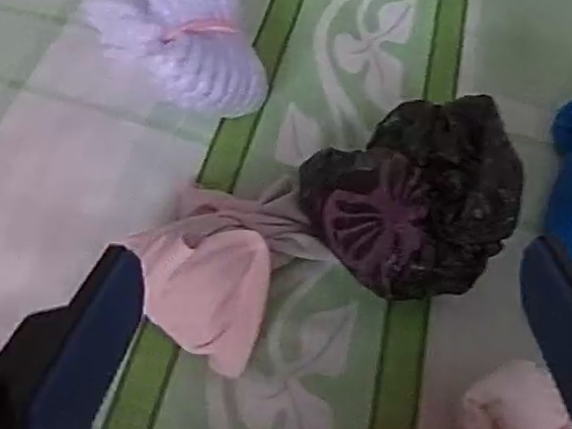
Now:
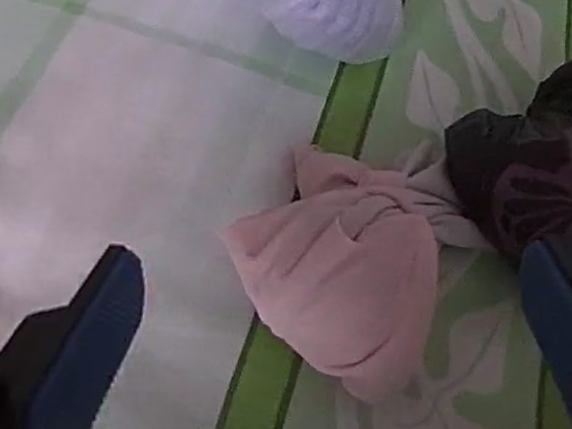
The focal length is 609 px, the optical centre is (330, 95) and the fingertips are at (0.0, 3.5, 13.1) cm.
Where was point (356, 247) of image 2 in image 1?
[195, 255]
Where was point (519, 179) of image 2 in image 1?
[341, 202]
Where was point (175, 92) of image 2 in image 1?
[91, 145]
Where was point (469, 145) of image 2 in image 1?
[311, 177]
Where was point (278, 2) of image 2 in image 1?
[154, 75]
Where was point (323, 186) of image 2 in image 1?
[192, 212]
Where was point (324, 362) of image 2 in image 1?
[186, 345]
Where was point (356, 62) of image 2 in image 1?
[232, 117]
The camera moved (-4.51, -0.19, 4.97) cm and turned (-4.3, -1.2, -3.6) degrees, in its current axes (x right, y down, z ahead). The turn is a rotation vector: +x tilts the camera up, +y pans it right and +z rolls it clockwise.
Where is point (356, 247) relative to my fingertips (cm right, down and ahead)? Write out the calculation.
In image 1: (195, 255)
Lens distortion: small
With the camera's turn undone = (195, 255) rotated by (4.3, 1.2, 3.6) degrees = (202, 198)
Parallax in x = 202 - 356 = -154 px
Pixels from centre = 202 - 330 = -128 px
Depth = (focal length × move right - pixels from centre × move ahead) / parallax = (609 × (-4.51) - (-128) × 4.97) / (-154) = (-2746.59 - (-636.16)) / (-154) = -2110.43 / (-154) = 13.7 cm
Right of the camera = (x - centre x) × depth / focal length = (356 - 330) × 13.7 / 609 = 0.6 cm
Down from the camera = (y - centre y) × depth / focal length = (247 - 95) × 13.7 / 609 = 3.4 cm
From the fingertips = (right, down, depth) - fingertips = (0.6, 3.4, 13.7) - (0.0, 3.5, 13.1) = (0.6, -0.1, 0.6) cm
Would the fingertips close on that exact spot? maybe
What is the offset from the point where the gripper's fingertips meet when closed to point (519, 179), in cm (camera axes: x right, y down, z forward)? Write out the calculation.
In image 1: (341, 202)
Lens distortion: small
With the camera's turn undone = (341, 202) rotated by (4.3, 1.2, 3.6) degrees = (348, 156)
Parallax in x = 348 - 519 = -171 px
Pixels from centre = 348 - 330 = 18 px
Depth = (focal length × move right - pixels from centre × move ahead) / parallax = (609 × (-4.51) - 18 × 4.97) / (-171) = (-2746.59 - 89.46) / (-171) = -2836.05 / (-171) = 16.6 cm
Right of the camera ≈ 5.4 cm
Down from the camera ≈ 2.4 cm
From the fingertips = (right, down, depth) - fingertips = (5.4, 2.4, 16.6) - (0.0, 3.5, 13.1) = (5.4, -1.1, 3.5) cm
Would the fingertips close on that exact spot? no
